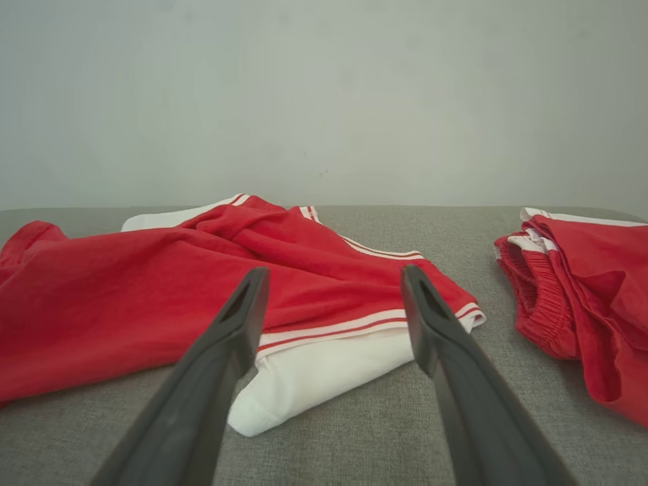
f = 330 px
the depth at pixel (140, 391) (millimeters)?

206 mm

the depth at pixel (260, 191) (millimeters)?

612 mm

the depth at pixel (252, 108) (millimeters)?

545 mm

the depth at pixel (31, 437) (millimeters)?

189 mm

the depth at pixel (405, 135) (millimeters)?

525 mm

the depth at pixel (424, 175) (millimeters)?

550 mm

